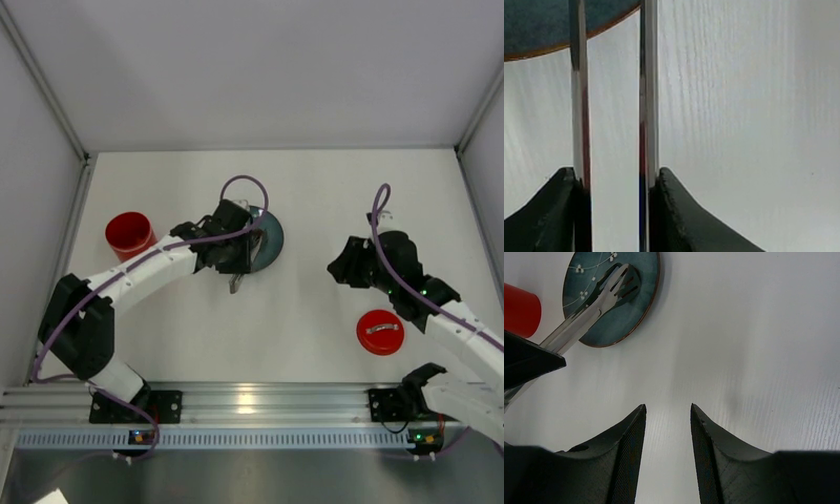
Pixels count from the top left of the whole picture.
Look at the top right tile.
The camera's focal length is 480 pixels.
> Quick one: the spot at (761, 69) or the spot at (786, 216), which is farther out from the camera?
the spot at (786, 216)
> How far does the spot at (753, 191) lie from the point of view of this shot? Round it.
around 29 centimetres
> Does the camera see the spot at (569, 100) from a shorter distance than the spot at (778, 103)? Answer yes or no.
yes
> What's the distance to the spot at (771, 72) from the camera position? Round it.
around 26 centimetres
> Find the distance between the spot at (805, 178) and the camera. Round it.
around 30 centimetres
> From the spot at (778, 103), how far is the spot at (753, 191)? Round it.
around 5 centimetres
